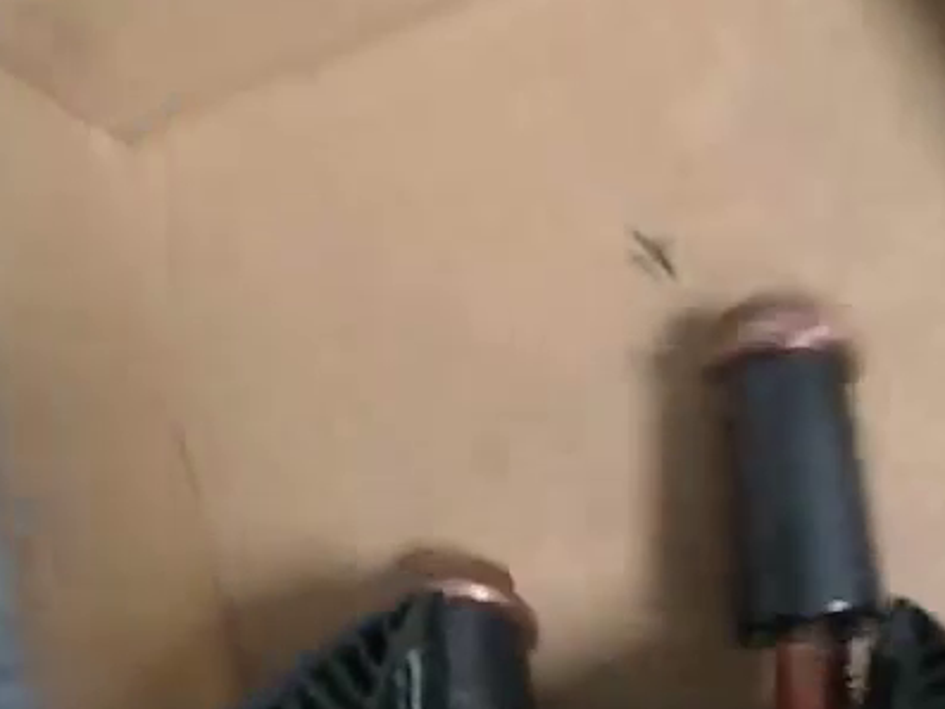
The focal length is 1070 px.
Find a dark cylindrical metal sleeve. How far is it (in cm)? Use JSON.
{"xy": [808, 569], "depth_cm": 13.2}
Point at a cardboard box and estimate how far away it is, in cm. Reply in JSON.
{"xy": [310, 141], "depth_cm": 18.2}
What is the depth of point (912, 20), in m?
0.168
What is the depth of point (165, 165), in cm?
18.6
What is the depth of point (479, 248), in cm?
17.2
